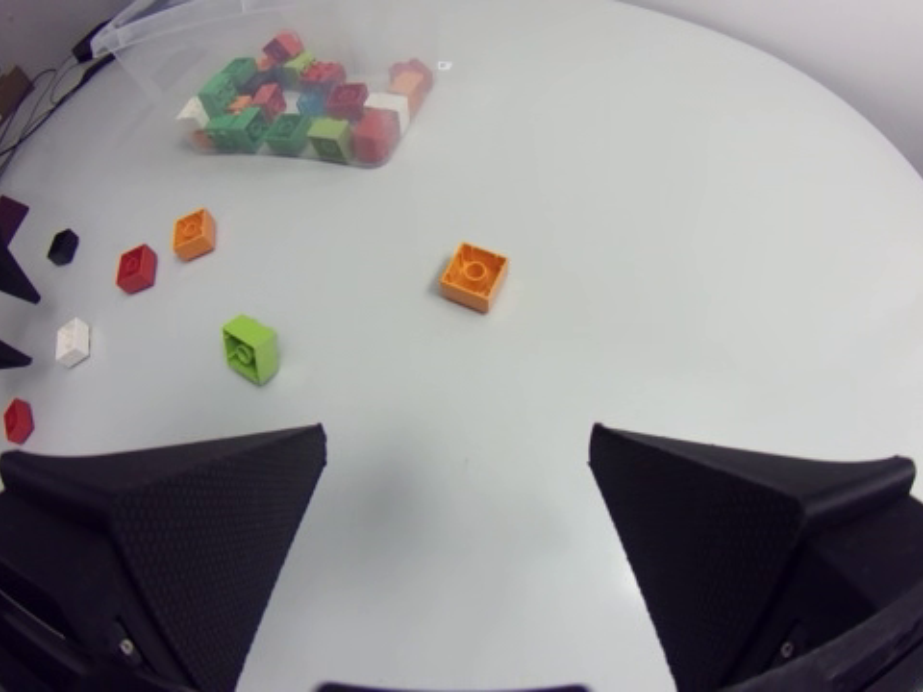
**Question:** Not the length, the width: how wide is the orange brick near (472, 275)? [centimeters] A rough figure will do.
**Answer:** I'd say 3 cm.

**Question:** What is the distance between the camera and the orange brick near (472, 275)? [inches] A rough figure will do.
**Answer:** It's about 11 in away.

